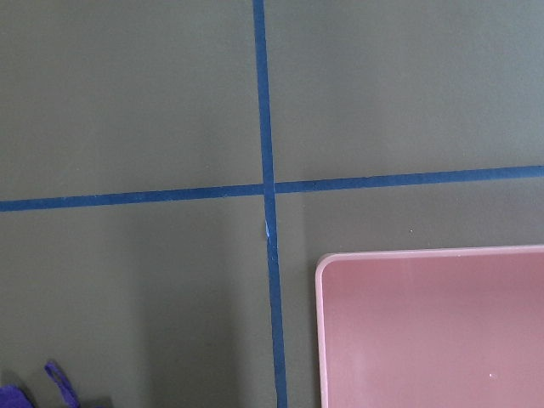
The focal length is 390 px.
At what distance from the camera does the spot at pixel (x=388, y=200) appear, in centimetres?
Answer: 36.0 centimetres, roughly.
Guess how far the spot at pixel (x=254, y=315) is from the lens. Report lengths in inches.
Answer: Its depth is about 14.2 inches.
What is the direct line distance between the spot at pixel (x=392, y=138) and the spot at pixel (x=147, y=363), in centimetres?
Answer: I get 30.6 centimetres.
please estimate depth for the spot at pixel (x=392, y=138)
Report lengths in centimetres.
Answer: Looks like 36.2 centimetres.
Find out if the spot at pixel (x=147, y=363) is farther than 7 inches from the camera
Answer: yep
